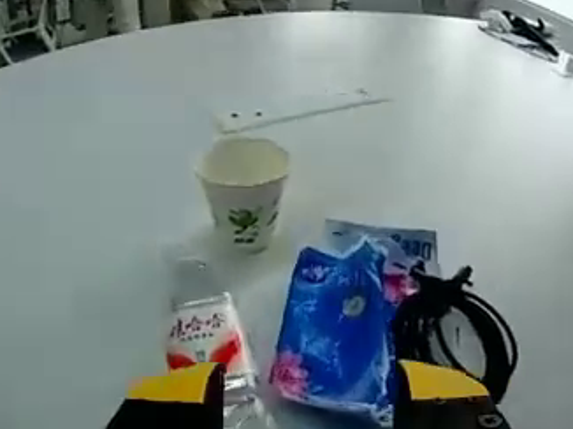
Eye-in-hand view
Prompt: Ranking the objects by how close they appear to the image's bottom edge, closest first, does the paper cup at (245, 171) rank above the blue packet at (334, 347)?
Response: no

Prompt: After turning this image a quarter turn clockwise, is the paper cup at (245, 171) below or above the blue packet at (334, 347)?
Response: above

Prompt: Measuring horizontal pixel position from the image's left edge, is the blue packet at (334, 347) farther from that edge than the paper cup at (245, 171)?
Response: yes

